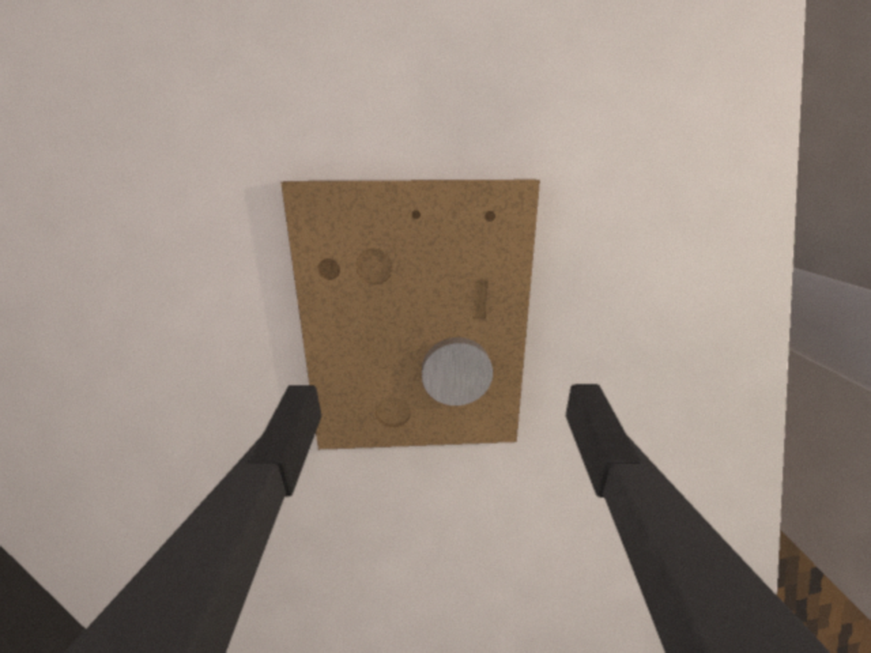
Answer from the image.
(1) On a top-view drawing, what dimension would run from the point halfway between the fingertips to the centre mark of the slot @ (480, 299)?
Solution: 0.032 m
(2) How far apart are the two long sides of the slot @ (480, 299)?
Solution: 0.008 m
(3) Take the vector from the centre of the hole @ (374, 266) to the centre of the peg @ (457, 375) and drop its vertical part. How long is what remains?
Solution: 0.084 m
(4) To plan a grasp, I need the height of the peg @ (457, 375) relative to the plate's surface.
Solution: 0.009 m
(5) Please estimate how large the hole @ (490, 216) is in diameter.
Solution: 0.006 m
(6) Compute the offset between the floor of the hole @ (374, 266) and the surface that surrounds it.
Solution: 0.003 m
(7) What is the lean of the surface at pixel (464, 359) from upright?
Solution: 90°
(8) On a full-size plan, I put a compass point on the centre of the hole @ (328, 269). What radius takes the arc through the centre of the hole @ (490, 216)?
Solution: 0.096 m
